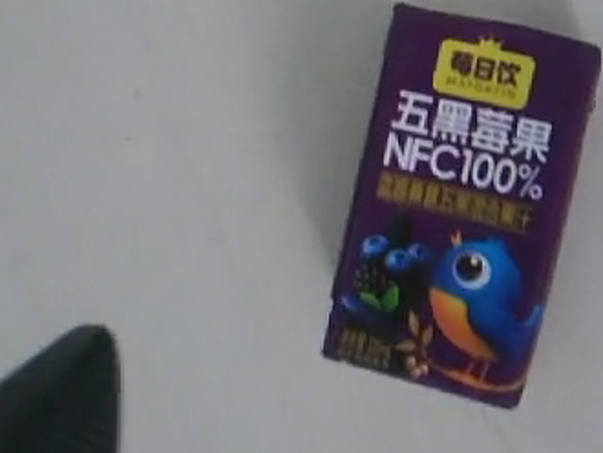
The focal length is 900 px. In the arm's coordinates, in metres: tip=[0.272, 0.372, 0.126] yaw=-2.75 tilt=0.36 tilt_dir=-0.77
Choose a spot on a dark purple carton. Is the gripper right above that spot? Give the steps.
Dark purple carton: at (483, 101)
Going straight down, the gripper lands at: (450, 274)
Gap right in the image ≈ 0.006 m
Gap up in the image ≈ 0.042 m
Image right, in the arm's axes = (cos(yaw), sin(yaw)) = (cos(-2.75), sin(-2.75)) = (-0.924, -0.382)
Image up, in the arm's axes = (-sin(yaw), cos(yaw)) = (0.382, -0.924)
Move = gap right × image right + gap up × image up = 0.006 × (-0.924, -0.382) + 0.042 × (0.382, -0.924) = (0.011, -0.041) m
New position = tip + move = (0.272, 0.372) + (0.011, -0.041) = (0.283, 0.331) m
Length of the move = √(0.011² + (-0.041)²) = 0.042 m
Lined up (within 0.02 m)? 0.042 ≥ 0.02, so no
